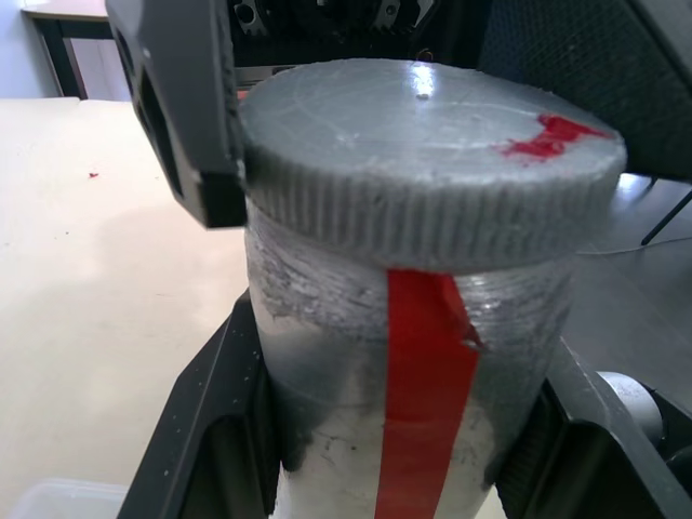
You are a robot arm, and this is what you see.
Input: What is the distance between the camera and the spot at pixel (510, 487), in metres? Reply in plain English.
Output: Maybe 0.067 m.
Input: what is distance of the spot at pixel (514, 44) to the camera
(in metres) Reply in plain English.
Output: The depth is 0.073 m.
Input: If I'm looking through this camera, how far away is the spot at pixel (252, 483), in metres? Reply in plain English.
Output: I'd estimate 0.063 m.
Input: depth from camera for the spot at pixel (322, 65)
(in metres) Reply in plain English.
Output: Around 0.070 m.
